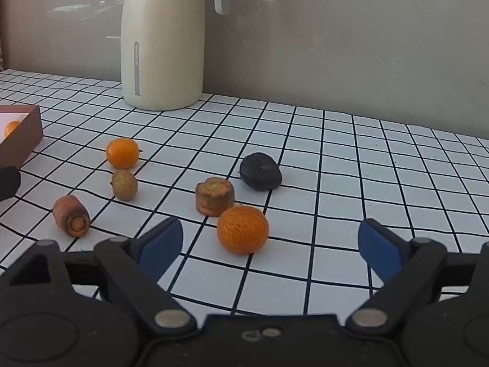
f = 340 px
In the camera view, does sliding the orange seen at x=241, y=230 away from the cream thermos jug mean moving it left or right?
right

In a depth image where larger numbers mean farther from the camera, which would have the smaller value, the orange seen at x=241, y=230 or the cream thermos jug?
the orange

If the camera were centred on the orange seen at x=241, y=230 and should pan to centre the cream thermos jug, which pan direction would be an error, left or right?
right

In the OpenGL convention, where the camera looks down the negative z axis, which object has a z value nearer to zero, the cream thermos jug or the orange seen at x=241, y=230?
the orange

